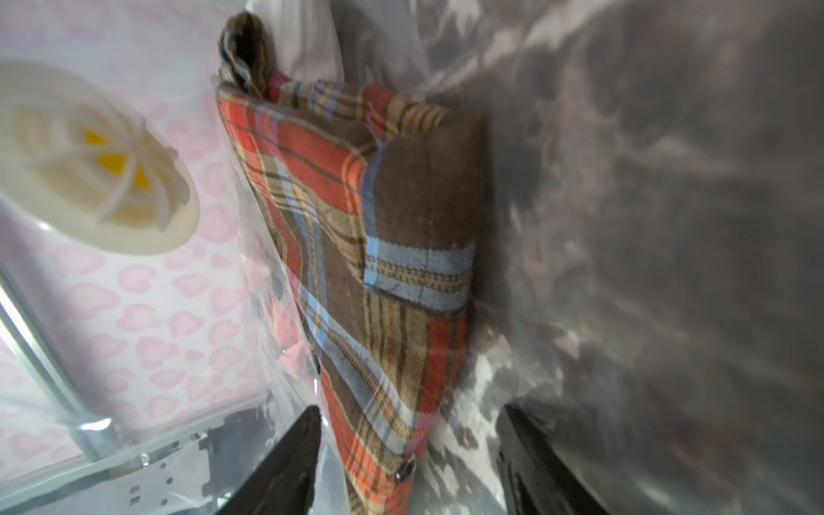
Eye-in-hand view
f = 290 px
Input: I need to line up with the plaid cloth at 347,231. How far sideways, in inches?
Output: Left: 0.9 in.
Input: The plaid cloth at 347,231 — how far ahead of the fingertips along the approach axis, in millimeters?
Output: About 29 mm.
